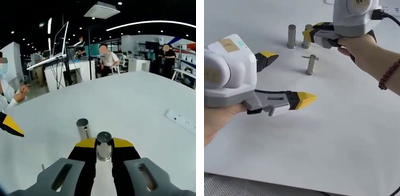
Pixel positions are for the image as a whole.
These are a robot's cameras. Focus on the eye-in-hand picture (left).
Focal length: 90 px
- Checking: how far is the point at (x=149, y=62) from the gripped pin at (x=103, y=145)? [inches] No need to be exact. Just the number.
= 156
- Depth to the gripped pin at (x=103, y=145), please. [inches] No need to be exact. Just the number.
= 4
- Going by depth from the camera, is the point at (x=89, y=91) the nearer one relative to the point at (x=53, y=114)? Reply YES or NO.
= NO
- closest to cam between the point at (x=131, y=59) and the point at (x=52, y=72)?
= point at (x=52, y=72)
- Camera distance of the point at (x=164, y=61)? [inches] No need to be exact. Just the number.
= 103
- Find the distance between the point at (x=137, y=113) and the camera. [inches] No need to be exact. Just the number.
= 9
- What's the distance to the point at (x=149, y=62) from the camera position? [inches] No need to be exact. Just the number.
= 118
